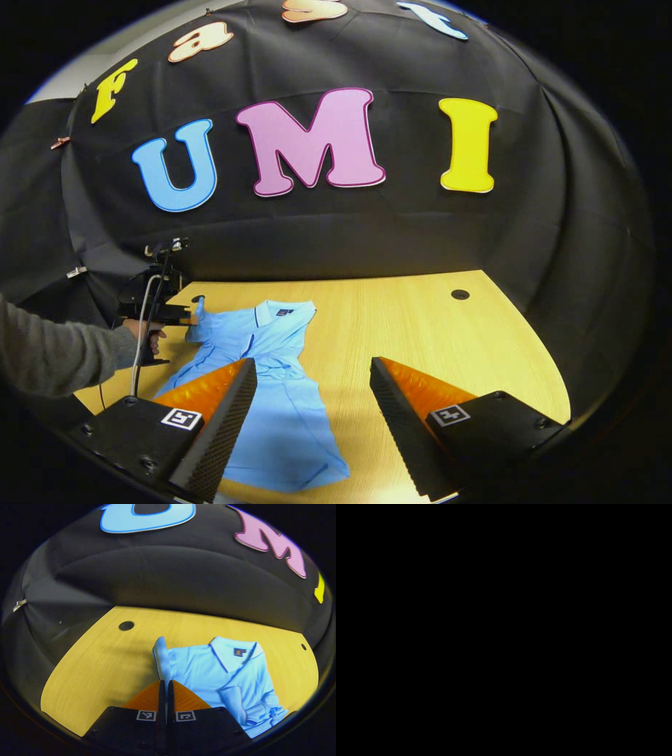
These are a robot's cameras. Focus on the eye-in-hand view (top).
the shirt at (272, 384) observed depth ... 340 millimeters
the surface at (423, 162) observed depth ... 524 millimeters
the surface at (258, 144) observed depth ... 506 millimeters
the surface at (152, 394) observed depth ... 281 millimeters
